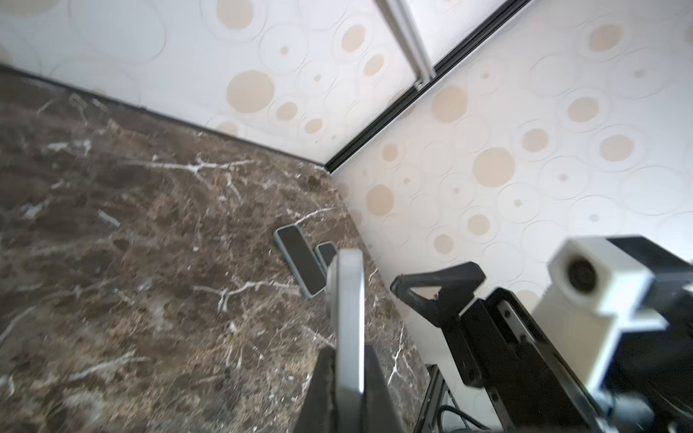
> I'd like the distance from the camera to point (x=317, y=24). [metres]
The depth is 0.485 m.
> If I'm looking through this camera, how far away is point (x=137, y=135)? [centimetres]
Point (x=137, y=135) sits about 39.1 cm away.
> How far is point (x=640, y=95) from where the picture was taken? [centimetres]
About 56.0 cm from the camera.
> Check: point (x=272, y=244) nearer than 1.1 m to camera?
yes
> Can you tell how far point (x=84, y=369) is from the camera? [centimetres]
Depth: 23.1 cm.
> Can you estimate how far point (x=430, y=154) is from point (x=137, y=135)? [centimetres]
Around 72.3 cm.
